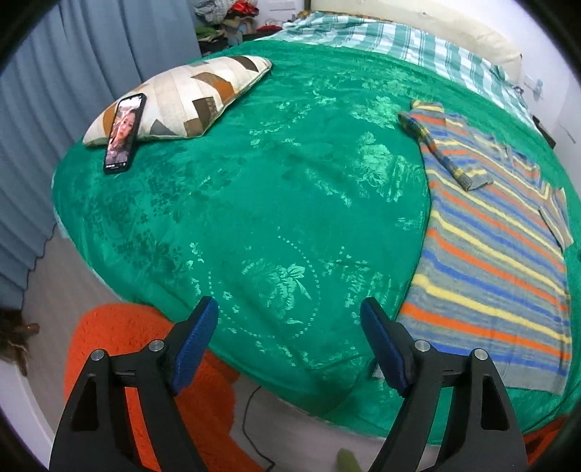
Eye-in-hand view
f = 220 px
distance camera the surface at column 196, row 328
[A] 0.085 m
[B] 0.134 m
A
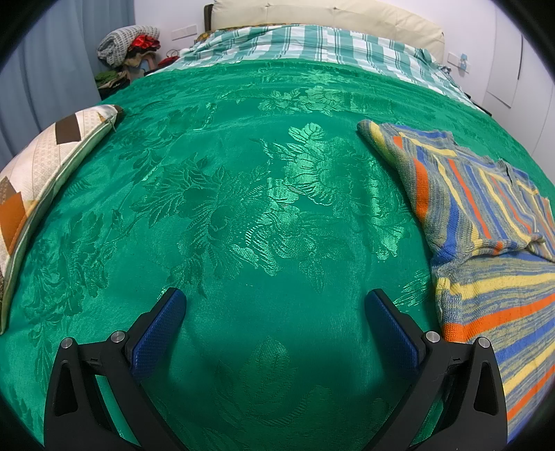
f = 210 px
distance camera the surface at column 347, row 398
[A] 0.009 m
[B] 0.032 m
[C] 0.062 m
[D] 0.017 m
C
